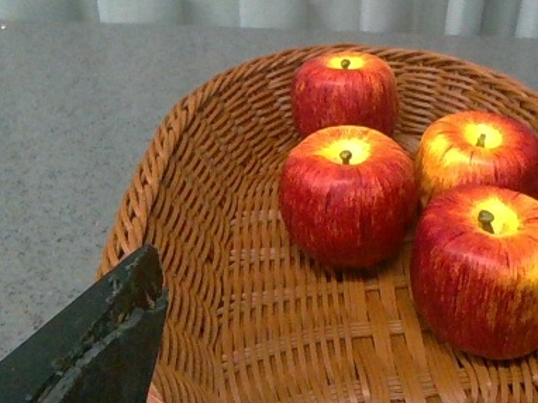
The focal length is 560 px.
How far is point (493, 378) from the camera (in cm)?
23.7
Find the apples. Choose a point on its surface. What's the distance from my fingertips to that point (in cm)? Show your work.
Where the fingertips would meet: at (385, 251), depth ~ 10.2 cm
Apples: at (493, 267), depth ~ 21.7 cm
Ahead = object depth - fingertip depth = 21.7 - 10.2 = 11.5 cm
Right of the fingertips ~ 5.2 cm
Down from the fingertips ~ 3.0 cm
Distance = sqrt(ahead**2 + right**2 + down**2) = sqrt(11.5**2 + 5.2**2 + 3.0**2) = 13.0 cm
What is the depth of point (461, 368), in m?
0.242
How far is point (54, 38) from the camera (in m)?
0.619
